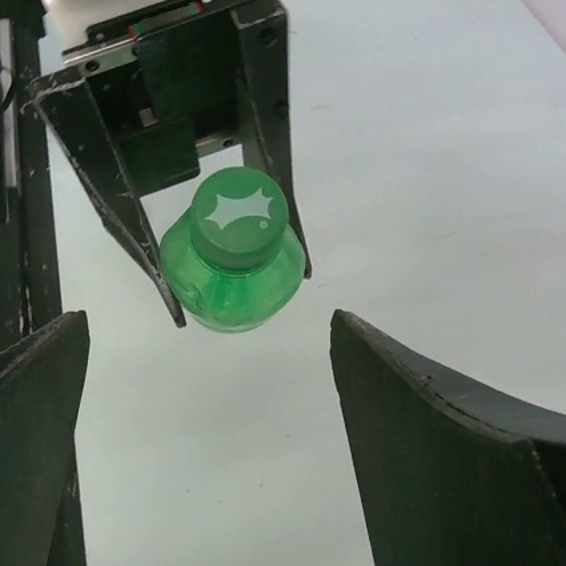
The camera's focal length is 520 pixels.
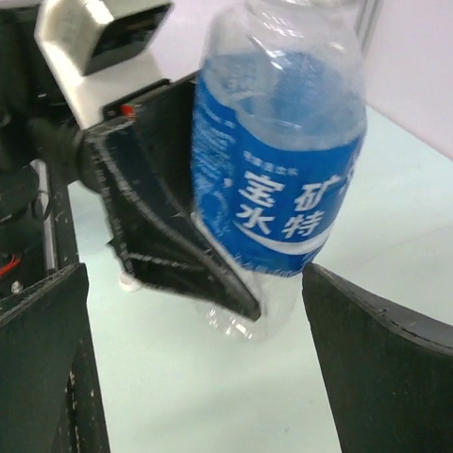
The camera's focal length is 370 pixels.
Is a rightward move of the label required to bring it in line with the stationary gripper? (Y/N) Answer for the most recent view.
N
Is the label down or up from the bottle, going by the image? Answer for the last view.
Down
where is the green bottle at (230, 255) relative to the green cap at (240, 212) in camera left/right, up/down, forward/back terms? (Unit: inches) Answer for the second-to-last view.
Left 0.1 inches, then down 0.5 inches, then forward 0.1 inches
